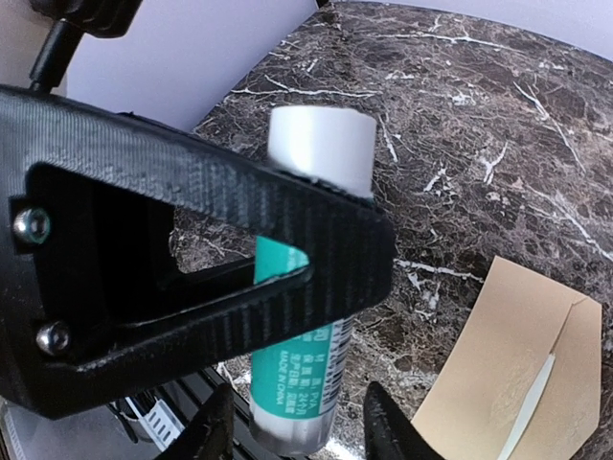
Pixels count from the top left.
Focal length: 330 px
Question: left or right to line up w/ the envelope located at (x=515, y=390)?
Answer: right

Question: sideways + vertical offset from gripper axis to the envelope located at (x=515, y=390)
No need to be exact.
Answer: right 19 centimetres, then down 13 centimetres

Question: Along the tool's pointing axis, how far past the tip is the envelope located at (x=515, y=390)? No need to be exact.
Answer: approx. 8 centimetres

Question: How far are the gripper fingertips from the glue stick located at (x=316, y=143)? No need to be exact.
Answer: approx. 8 centimetres

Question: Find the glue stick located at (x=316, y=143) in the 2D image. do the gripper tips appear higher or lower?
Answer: lower

